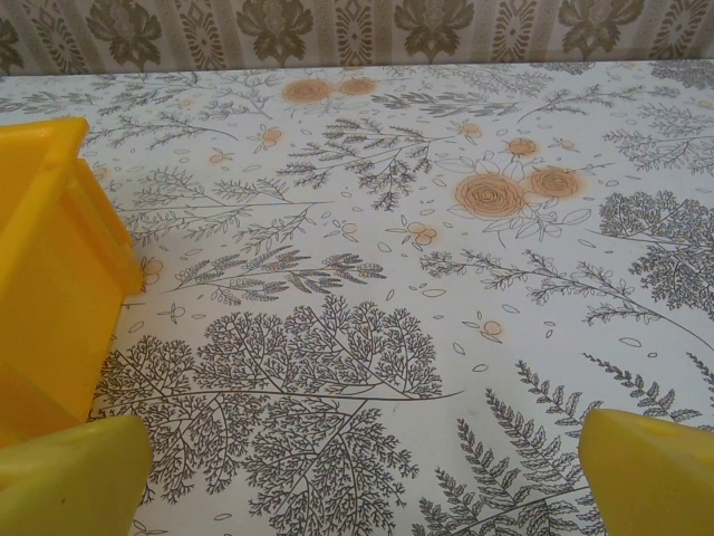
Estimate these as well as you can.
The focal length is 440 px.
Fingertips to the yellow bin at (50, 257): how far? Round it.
I estimate 13 centimetres.
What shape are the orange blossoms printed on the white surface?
Roughly round
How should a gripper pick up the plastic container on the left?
Grip it gently by the rim or one of its walls and lift it slowly, keeping it level.
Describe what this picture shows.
Two yellow gripper fingers reach over a white surface printed with dark leafy sprigs and orange flowers, with a yellow plastic container at the left and patterned wallpaper behind.
